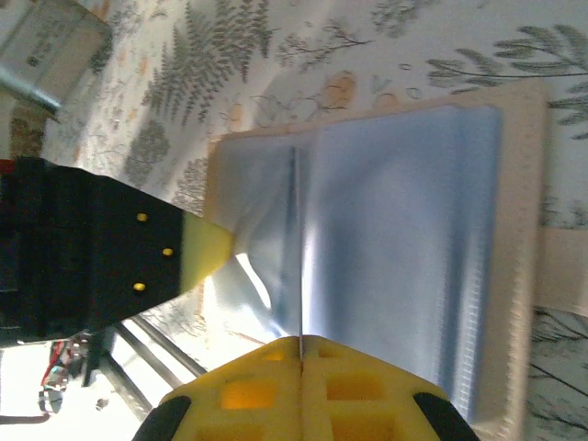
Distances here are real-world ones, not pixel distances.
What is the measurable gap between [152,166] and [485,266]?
0.239 metres

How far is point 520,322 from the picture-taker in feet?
0.334

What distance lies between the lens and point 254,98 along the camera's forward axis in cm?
19.7

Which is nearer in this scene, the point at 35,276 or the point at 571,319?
the point at 571,319

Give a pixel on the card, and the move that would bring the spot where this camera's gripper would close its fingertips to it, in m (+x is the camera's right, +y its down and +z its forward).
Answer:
[299, 257], offset (0.000, -0.020, 0.059)

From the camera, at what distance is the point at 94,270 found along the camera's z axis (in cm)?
13.0

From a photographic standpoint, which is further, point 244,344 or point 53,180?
point 244,344

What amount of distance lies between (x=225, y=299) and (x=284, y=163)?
0.257ft

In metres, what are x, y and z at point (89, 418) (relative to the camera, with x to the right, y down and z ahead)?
(-0.174, 0.167, 0.298)

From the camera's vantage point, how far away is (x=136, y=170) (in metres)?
0.292

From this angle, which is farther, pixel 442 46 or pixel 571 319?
pixel 442 46

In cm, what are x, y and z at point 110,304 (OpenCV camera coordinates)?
(-7.0, 3.2, 13.4)

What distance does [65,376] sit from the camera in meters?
0.320

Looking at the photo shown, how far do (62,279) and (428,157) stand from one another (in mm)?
137

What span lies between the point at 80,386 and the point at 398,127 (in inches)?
13.01

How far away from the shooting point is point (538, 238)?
0.332ft

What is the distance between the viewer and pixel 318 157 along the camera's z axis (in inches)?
5.82

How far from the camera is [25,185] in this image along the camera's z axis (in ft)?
0.404
